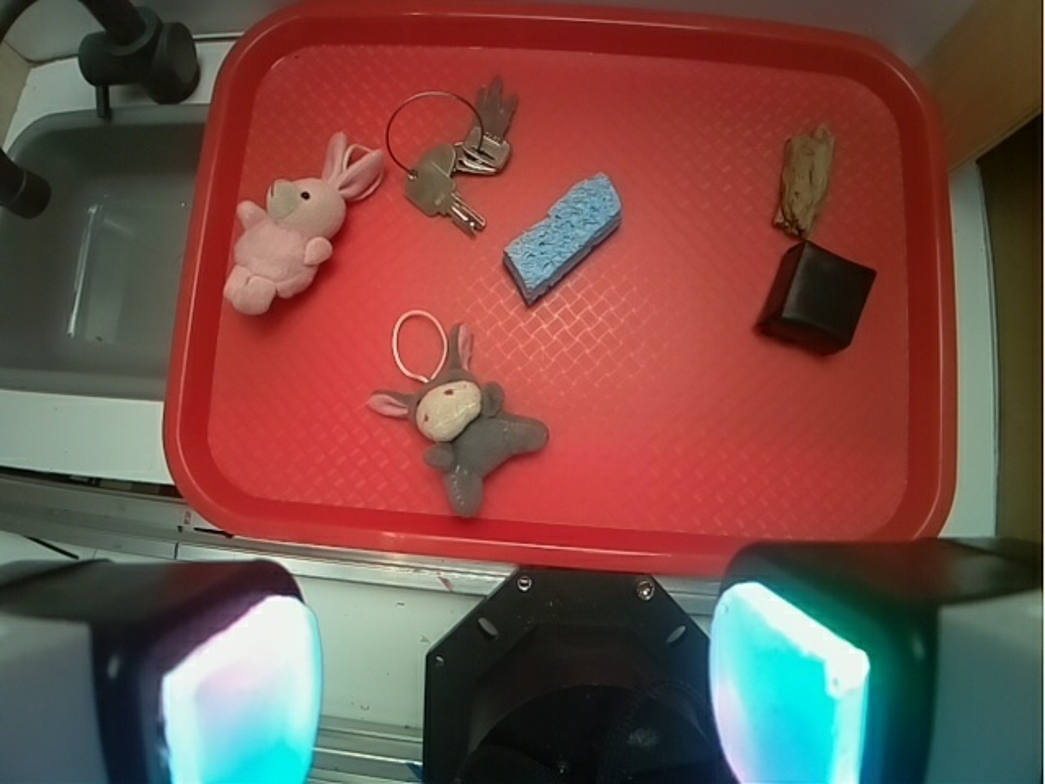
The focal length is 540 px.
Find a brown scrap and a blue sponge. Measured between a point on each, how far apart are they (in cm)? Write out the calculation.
Brown scrap: at (805, 177), depth ≈ 28.8 cm
Blue sponge: at (564, 236), depth ≈ 27.6 cm
Difference across the image ≈ 14.3 cm
Depth difference = 28.8 − 27.6 = 1.2 cm
Straight-line distance = √(difference across the image² + depth difference²) = √(14.3² + 1.2²) = 14.4 cm
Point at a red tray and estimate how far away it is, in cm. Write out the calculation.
Location: (913, 327)
Opposite edges: (187, 255), (952, 316)
Span in the image = √((952 − 187)² + (316 − 255)²) = 767 px
True span ≈ 42.4 cm
Depth = focal length × true span / span in the image = 540 × 42.4 / 767 = 29.9 cm
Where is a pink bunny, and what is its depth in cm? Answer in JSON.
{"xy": [291, 229], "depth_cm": 27.3}
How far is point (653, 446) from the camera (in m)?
0.289
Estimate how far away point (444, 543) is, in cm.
27.6
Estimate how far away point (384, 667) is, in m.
0.289
